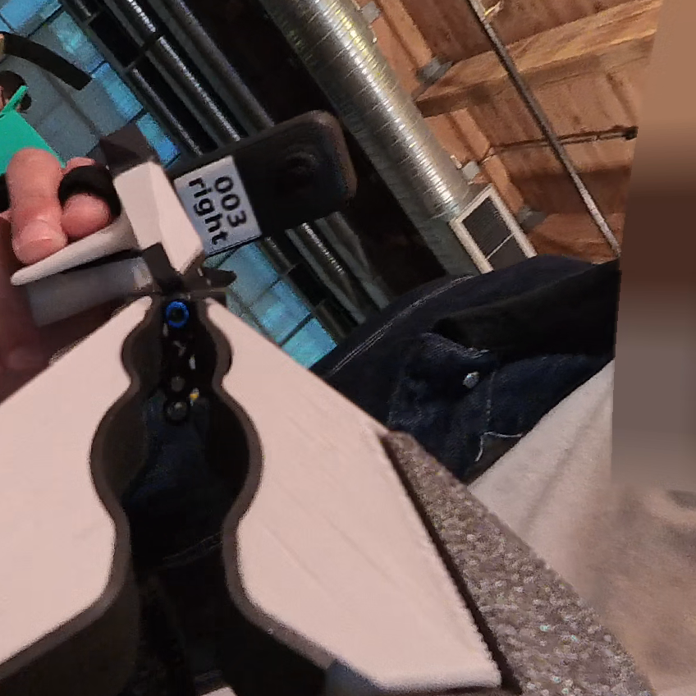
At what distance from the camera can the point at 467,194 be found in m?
4.210

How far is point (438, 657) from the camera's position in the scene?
0.069m

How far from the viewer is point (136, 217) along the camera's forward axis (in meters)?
0.176

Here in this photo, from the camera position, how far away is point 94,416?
0.299ft

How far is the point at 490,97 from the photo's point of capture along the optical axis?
154.70 inches
